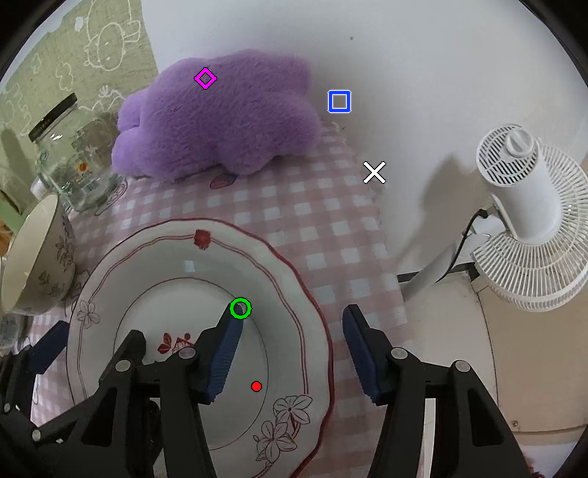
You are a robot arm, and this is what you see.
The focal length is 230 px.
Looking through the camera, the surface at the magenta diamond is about 0.137 m away.
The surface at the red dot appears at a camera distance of 0.113 m.
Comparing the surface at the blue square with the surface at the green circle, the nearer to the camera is the surface at the green circle.
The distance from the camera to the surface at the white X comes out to 0.351 m.
